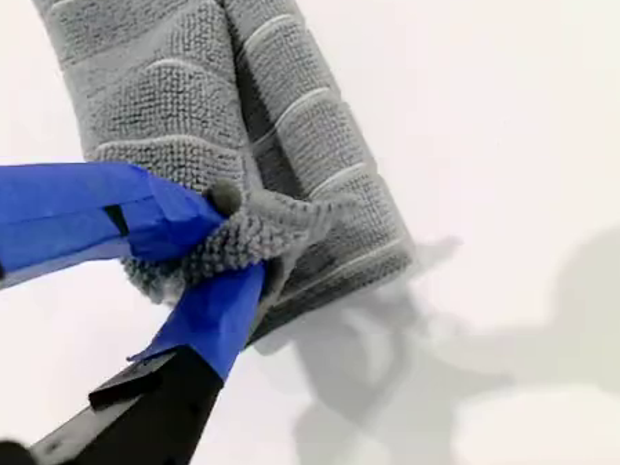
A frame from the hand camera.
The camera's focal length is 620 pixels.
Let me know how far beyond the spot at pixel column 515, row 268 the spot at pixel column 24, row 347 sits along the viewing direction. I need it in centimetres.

7.6 centimetres

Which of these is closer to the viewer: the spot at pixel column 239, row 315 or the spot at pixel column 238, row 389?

the spot at pixel column 239, row 315

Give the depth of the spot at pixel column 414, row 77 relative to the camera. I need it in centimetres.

17.0 centimetres

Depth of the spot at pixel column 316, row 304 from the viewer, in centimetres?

17.5 centimetres

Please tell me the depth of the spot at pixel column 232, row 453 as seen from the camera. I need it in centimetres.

20.6 centimetres

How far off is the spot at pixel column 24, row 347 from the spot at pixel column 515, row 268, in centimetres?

18.3 centimetres

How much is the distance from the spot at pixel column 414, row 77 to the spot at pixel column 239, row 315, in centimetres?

8.5 centimetres

